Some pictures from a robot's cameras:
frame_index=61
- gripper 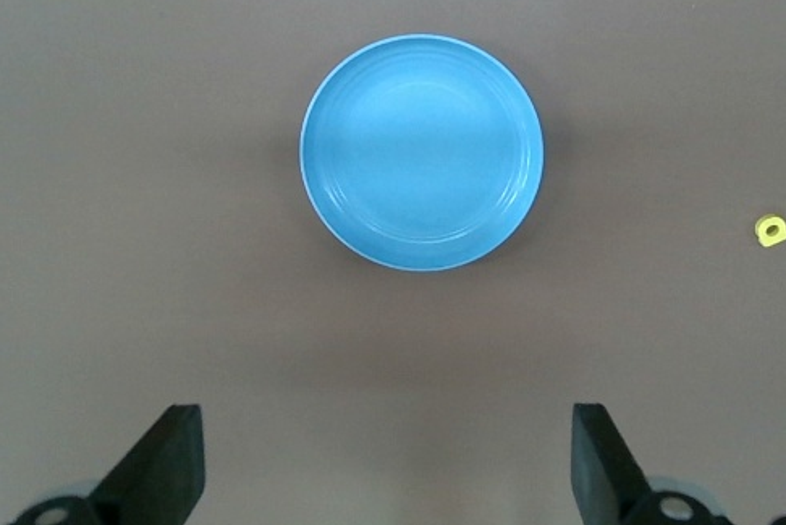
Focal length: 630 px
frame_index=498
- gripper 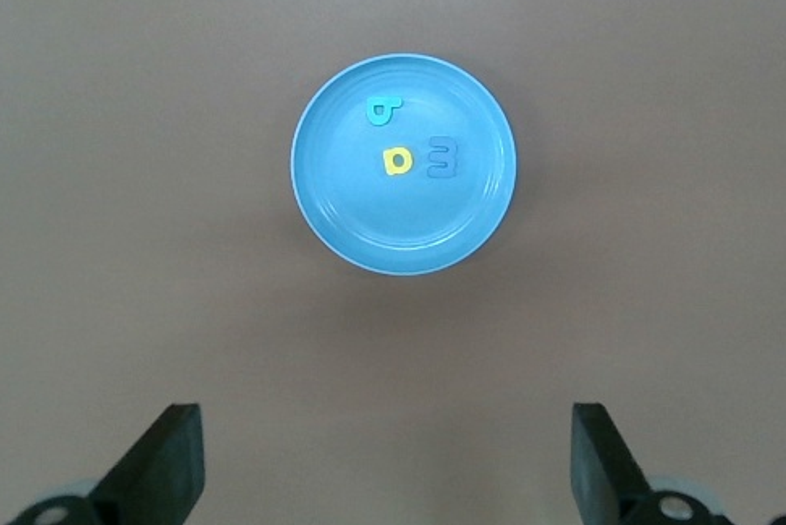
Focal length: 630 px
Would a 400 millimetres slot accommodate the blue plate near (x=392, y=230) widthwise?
Yes

